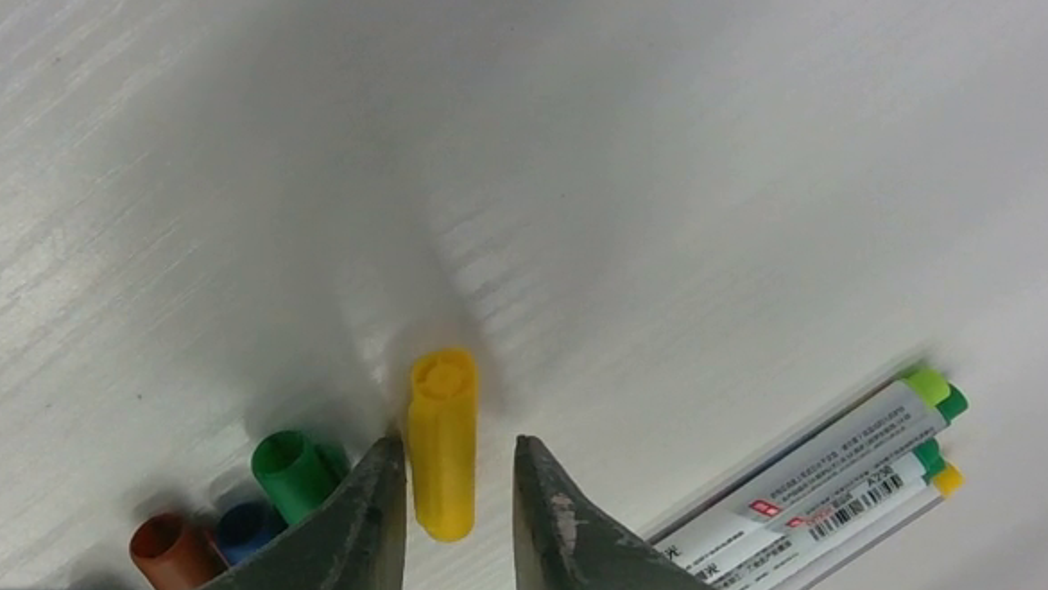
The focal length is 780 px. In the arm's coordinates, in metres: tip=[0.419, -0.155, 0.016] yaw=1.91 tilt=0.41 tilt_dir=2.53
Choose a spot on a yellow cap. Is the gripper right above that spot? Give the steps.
Yellow cap: at (443, 373)
Spot straight below the gripper: (459, 450)
Gap right in the image ~ -0.002 m
Gap up in the image ~ 0.020 m
Image right, in the arm's axes = (cos(yaw), sin(yaw)) = (cos(1.91), sin(1.91)) = (-0.333, 0.943)
Image up, in the arm's axes = (-sin(yaw), cos(yaw)) = (-0.943, -0.333)
Move = gap right * image right + gap up * image up = -0.002 * (-0.333, 0.943) + 0.020 * (-0.943, -0.333) = (-0.018, -0.009) m
New position = tip + move = (0.419, -0.155) + (-0.018, -0.009) = (0.401, -0.164) m
Length of the move = sqrt((-0.018)**2 + (-0.009)**2) = 0.02012 m
Lined up (within 0.02 m)? 0.02012 >= 0.02, so no
